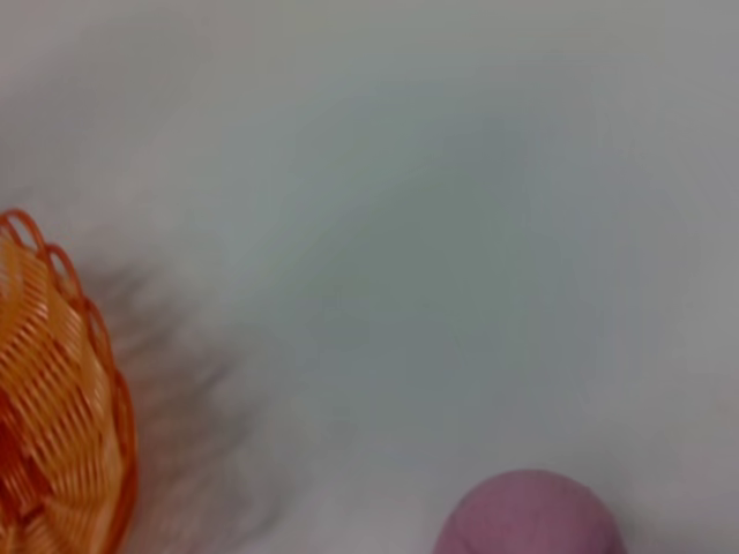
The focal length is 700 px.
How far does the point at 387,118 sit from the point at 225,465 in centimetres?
17.0

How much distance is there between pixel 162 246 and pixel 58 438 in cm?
9.0

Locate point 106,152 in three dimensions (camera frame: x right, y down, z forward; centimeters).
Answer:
(-13.0, -6.0, 33.8)

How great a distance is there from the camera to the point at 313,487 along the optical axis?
24.1 cm

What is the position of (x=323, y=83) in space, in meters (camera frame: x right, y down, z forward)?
(-0.026, -0.095, 0.342)

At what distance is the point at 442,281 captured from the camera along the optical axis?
0.277 m

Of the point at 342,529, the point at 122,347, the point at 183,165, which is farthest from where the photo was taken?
the point at 183,165

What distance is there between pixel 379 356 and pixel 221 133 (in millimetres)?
143

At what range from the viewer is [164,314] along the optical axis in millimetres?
287

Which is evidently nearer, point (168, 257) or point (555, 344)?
point (555, 344)

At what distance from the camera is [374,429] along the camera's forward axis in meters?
0.249

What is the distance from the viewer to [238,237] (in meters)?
0.302

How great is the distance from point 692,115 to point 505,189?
0.088m

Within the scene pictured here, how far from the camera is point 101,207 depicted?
32.1 centimetres

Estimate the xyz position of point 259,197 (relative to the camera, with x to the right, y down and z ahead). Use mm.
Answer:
(-52, -36, 311)

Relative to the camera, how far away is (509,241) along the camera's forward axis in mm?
282

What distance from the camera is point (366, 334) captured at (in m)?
0.269

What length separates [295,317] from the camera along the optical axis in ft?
0.909

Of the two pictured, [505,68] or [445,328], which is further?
[505,68]

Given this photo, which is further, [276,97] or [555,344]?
[276,97]

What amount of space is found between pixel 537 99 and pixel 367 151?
8.1 cm

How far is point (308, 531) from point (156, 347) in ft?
0.319

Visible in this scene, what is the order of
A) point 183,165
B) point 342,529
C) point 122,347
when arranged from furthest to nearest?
point 183,165, point 122,347, point 342,529
